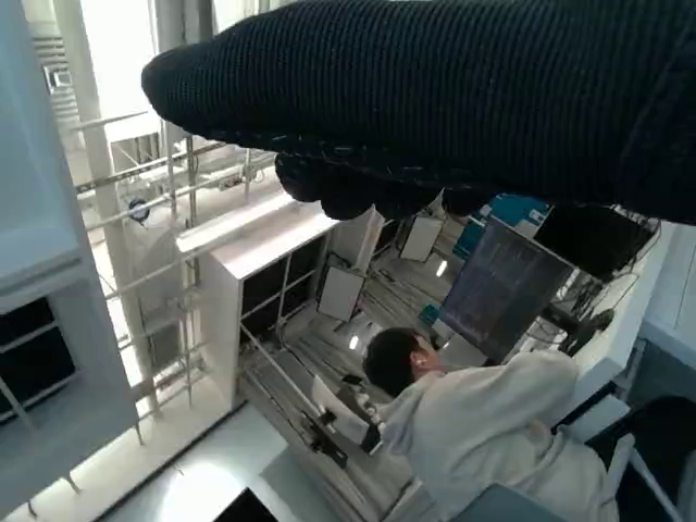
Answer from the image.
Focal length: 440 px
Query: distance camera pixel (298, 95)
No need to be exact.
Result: 7 cm
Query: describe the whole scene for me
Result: The view is tilted, with a large dark ribbed shape, apparently a gloved hand, stretching across the top. Below it, a dark-haired person in a pale top is beside a desk with monitors and cables. To the left are white railings, bright lights and white structures with dark panels.
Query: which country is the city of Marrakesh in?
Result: Morocco
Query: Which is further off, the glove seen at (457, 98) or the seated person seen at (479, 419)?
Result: The seated person
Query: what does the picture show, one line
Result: A tilted view of a bright indoor workspace with a person in a pale top near monitors and a dark ribbed, glove-like shape across the top.
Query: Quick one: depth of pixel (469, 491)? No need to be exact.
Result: 84 cm
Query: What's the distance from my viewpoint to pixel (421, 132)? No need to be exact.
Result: 7 cm
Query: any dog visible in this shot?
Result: No, no dog in view.
